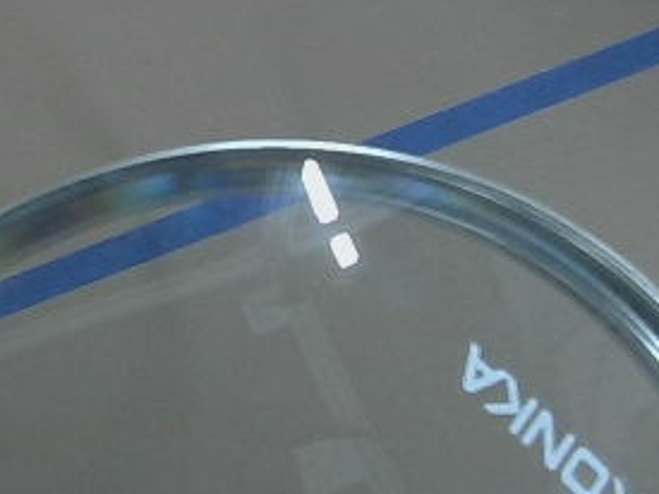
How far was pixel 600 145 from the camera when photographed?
33.5 centimetres

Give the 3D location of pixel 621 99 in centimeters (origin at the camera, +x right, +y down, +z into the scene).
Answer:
(8.4, -4.2, 33.5)

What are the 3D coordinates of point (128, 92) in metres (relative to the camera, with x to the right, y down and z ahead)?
(-0.057, -0.044, 0.332)

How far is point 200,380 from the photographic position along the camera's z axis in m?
0.302

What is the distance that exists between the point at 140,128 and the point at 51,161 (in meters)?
0.027

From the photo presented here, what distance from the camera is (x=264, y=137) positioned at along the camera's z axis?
333mm

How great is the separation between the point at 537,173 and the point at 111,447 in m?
0.140

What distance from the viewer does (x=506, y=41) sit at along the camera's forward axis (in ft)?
1.094

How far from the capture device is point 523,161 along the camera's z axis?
0.335 metres

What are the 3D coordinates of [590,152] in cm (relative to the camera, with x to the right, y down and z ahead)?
(7.5, -2.7, 33.5)

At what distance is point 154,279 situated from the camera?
0.998 ft

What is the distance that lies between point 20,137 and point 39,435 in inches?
3.36

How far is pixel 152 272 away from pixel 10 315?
3.8cm

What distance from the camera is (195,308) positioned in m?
0.303

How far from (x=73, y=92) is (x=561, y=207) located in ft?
0.469

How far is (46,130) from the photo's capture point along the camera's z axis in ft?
1.087

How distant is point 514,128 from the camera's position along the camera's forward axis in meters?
0.335
